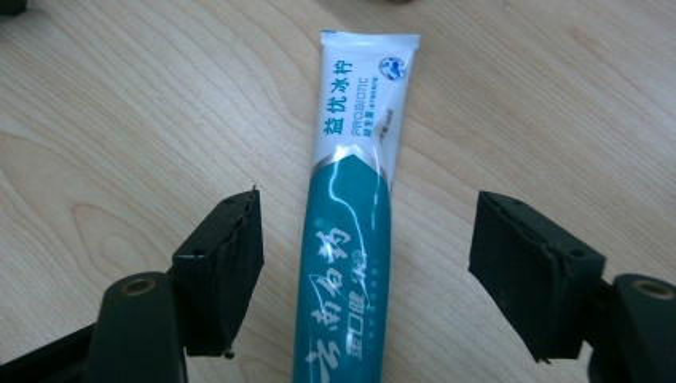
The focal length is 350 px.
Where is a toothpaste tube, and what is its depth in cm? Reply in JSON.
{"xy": [367, 59], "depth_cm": 15.3}
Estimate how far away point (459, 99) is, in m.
0.168
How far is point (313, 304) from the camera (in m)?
0.124
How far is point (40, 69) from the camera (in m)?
0.162
